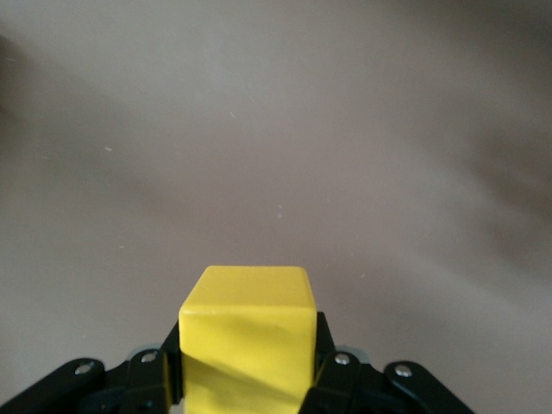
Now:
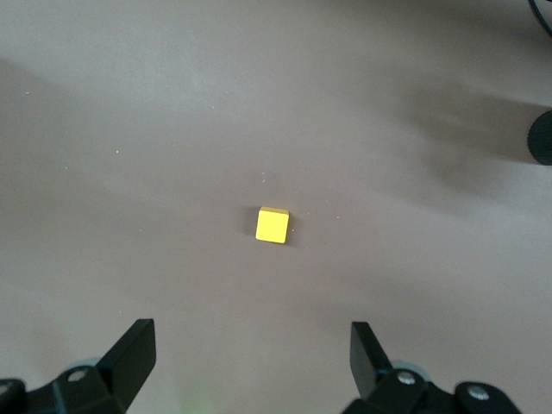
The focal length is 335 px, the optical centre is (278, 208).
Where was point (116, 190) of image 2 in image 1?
[101, 196]
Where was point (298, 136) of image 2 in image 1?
[333, 170]
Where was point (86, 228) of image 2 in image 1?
[59, 235]
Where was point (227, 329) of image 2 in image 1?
hidden
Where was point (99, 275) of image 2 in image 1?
[66, 292]
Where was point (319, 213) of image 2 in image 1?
[342, 267]
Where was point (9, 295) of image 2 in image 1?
out of view
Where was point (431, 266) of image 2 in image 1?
[469, 355]
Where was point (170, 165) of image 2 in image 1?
[169, 177]
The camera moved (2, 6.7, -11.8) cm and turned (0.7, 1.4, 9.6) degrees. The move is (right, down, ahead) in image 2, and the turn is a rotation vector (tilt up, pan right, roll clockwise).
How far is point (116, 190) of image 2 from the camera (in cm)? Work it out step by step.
Same point in image 1: (101, 196)
Lens distortion: small
With the camera's turn undone = (101, 196) rotated by (-0.7, -1.4, -9.6) degrees = (91, 231)
Shift in y = 231 - 190 = 41 px
Pixels from centre = 231 - 208 = 23 px
Depth = (focal length × move down - pixels from centre × move ahead) / shift = (335 × 6.7 - 23 × (-11.8)) / 41 = (2244.5 - (-271.4)) / 41 = 2515.9 / 41 = 61.4 cm
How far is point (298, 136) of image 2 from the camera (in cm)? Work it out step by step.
Same point in image 1: (333, 170)
Lens distortion: small
With the camera's turn undone = (333, 170) rotated by (-0.7, -1.4, -9.6) degrees = (318, 166)
Shift in y = 166 - 136 = 30 px
Pixels from centre = 166 - 208 = -42 px
Depth = (focal length × move down - pixels from centre × move ahead) / shift = (335 × 6.7 - (-42) × (-11.8)) / 30 = (2244.5 - 495.6) / 30 = 1748.9 / 30 = 58.3 cm
